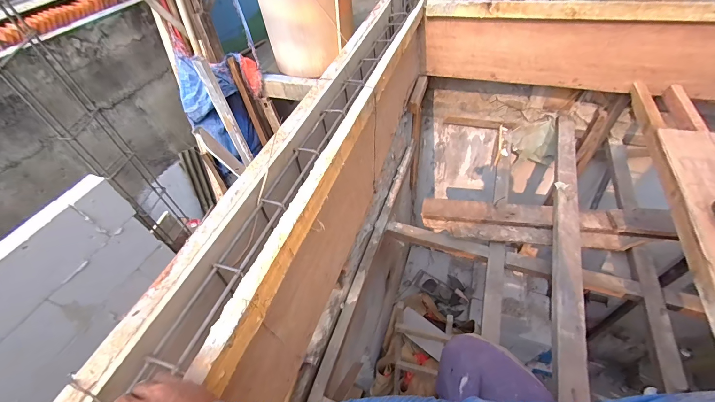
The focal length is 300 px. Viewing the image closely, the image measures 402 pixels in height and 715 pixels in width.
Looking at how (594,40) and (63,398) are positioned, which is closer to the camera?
(63,398)

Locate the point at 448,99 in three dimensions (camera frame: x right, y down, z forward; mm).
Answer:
(523, -586, 1728)

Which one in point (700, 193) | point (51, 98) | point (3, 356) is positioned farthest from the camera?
point (51, 98)

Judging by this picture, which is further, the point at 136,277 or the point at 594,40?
the point at 136,277

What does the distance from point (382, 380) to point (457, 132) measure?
1.806 meters

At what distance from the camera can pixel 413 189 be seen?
226.5cm

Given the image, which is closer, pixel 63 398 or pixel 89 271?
pixel 63 398

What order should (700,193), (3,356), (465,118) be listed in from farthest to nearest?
1. (465,118)
2. (3,356)
3. (700,193)

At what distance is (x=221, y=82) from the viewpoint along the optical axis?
2495 millimetres

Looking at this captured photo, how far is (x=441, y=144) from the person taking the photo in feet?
6.461

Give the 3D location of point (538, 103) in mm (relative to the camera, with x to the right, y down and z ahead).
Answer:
(931, -501, 1543)

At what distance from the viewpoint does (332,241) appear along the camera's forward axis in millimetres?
785

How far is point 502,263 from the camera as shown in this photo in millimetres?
1144

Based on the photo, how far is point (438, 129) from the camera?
74.61 inches

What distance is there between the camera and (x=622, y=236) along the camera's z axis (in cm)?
112.3

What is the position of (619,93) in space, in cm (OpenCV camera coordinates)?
(114.3, -46.8, 130.8)

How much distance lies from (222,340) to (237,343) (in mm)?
24

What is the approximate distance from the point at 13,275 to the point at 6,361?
287 mm

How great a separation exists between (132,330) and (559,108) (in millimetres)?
1841

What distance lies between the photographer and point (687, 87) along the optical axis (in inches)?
47.30

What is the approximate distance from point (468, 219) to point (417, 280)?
148.2 cm

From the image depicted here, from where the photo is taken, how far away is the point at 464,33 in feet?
4.323

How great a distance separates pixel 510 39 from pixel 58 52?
265.9 centimetres
